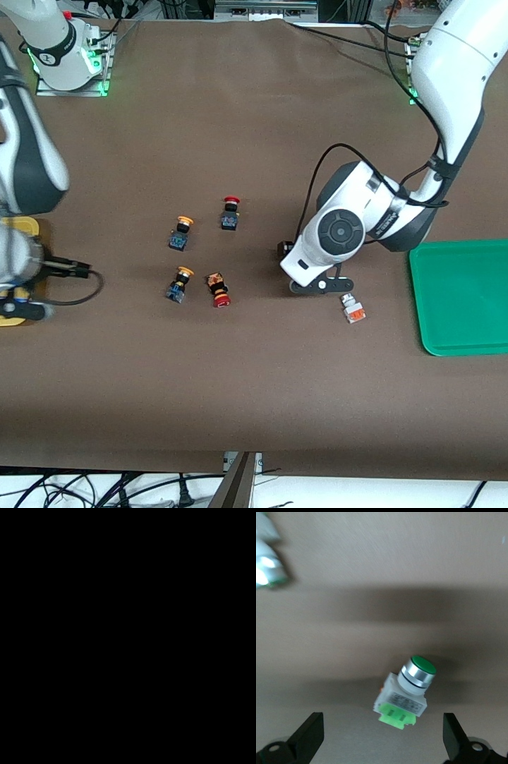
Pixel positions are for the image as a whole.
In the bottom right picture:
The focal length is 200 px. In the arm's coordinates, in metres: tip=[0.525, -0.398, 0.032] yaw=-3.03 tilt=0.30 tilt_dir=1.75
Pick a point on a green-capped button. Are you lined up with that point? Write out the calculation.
Green-capped button: pixel (405, 689)
Spot straight below the gripper: (384, 703)
Error right in the image ≈ 0.019 m
Error up in the image ≈ 0.011 m
Image right, in the arm's axes = (cos(yaw), sin(yaw)) = (cos(-3.03), sin(-3.03)) = (-0.994, -0.111)
Image up, in the arm's axes = (-sin(yaw), cos(yaw)) = (0.111, -0.994)
Move = error right × image right + error up × image up = 0.019 × (-0.994, -0.111) + 0.011 × (0.111, -0.994) = (-0.018, -0.013) m
Target = tip + move = (0.525, -0.398) + (-0.018, -0.013) = (0.507, -0.411) m
Distance to move = √((-0.018)² + (-0.013)²) = 0.022 m
Lined up (within 0.02 m)? 0.022 ≥ 0.02, so no
